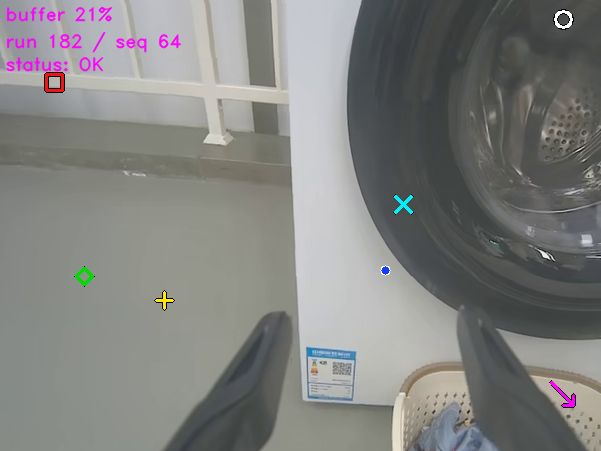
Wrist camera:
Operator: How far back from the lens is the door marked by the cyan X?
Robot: about 39.1cm
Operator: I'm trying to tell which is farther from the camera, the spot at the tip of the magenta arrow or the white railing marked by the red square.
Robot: the white railing marked by the red square
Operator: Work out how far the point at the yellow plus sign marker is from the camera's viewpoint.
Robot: about 82.6cm
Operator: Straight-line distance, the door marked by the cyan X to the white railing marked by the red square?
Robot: about 114.4cm
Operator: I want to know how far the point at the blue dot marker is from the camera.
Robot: about 45.9cm
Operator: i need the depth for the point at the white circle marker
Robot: about 34.7cm
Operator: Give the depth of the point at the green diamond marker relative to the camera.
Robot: about 89.3cm
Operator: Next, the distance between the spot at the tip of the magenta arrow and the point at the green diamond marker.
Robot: about 87.2cm
